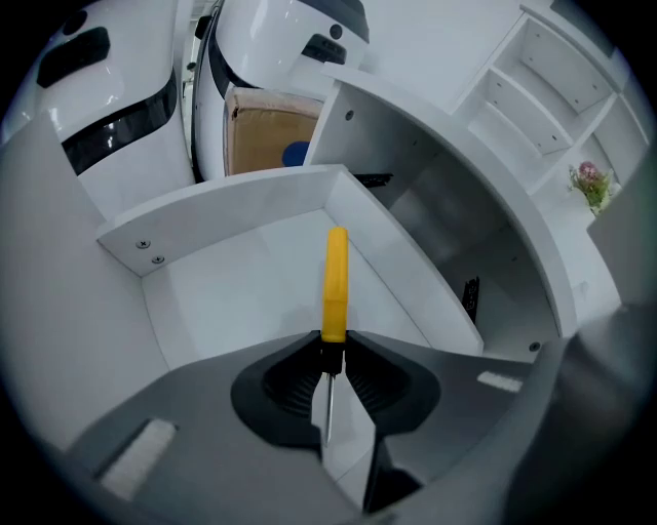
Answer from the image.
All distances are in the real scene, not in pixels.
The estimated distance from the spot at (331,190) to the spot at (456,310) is 25 centimeters.
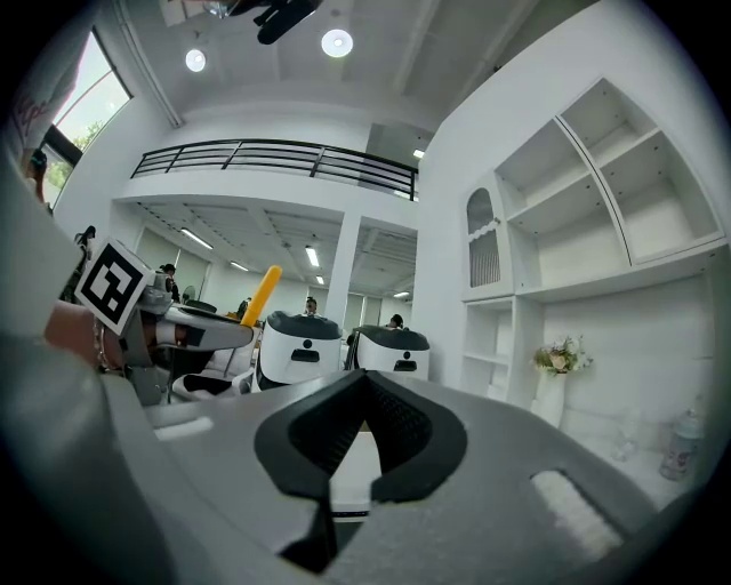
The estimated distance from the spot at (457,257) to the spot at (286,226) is 285 centimeters.
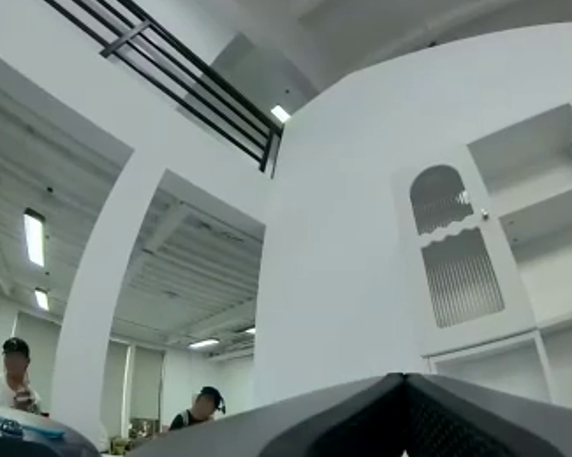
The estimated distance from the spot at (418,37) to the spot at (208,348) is 670 centimeters.
